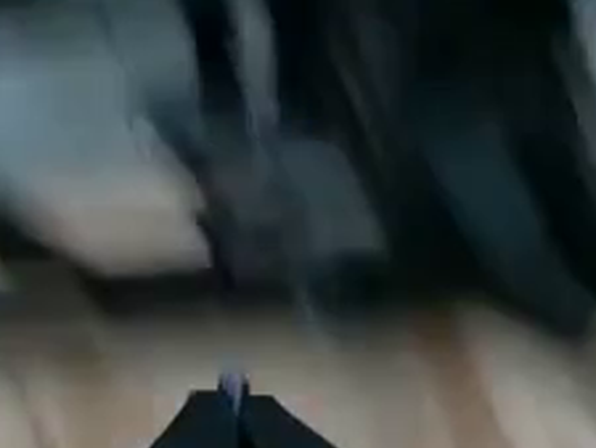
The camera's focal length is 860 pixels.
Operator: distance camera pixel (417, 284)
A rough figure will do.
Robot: 20 inches
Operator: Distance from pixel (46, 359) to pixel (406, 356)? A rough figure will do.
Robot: 8 inches
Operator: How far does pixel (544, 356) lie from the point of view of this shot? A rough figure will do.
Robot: 18 inches
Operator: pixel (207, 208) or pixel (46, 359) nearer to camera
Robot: pixel (46, 359)
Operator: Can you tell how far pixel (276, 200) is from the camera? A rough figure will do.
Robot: 21 inches
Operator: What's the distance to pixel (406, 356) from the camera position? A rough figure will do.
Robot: 18 inches
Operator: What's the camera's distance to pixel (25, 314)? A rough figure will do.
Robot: 19 inches
